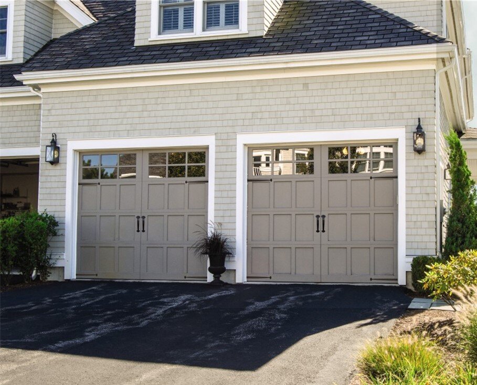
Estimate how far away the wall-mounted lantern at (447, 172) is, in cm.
1203.1
